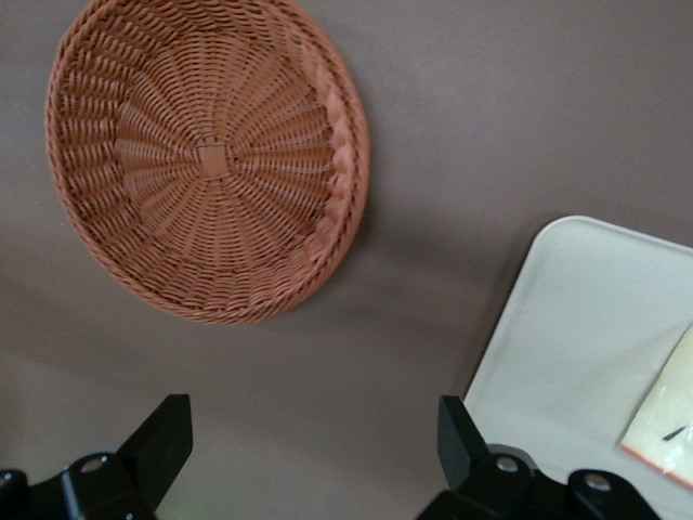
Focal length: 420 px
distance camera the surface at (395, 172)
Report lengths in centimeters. 37.9
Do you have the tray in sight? Yep
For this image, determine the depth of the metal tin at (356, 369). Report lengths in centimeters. Metal tin not visible
